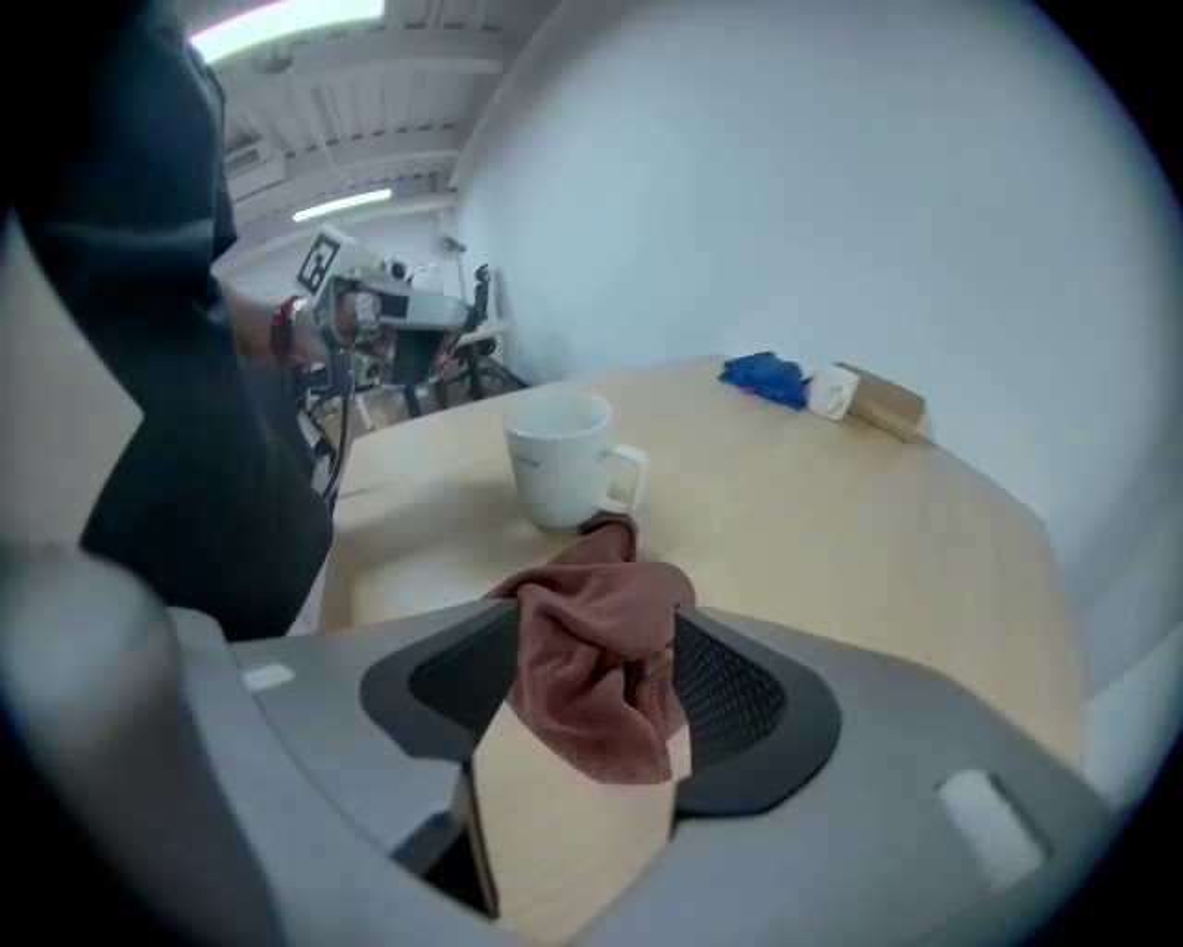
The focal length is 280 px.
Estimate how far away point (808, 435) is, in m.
0.39
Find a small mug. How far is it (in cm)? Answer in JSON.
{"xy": [561, 467], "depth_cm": 21.0}
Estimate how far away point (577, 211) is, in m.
1.19
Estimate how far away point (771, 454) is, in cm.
34.5
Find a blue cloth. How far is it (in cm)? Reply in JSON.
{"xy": [762, 378], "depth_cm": 52.4}
